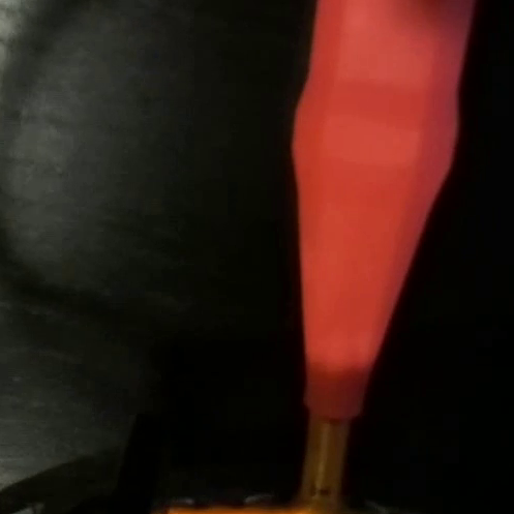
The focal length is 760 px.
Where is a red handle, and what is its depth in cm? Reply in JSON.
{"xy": [376, 110], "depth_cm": 11.8}
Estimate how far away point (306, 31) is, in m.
0.14
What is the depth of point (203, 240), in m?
0.15
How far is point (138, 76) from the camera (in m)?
0.14
